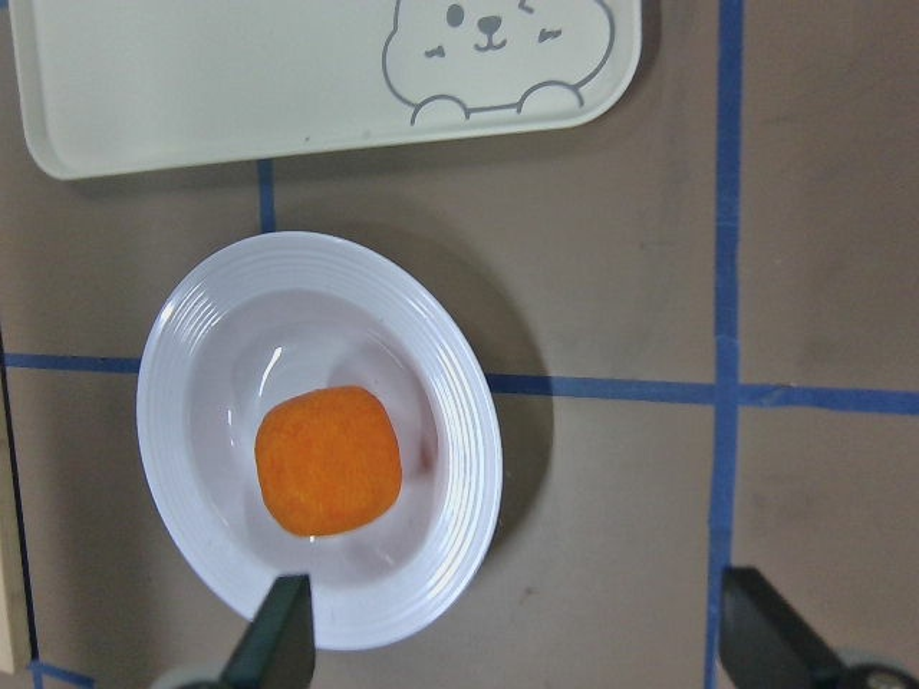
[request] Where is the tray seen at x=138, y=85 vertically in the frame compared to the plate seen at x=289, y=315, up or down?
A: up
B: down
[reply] A
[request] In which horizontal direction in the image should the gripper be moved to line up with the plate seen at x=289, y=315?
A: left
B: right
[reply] A
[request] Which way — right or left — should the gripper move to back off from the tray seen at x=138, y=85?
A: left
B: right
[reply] B
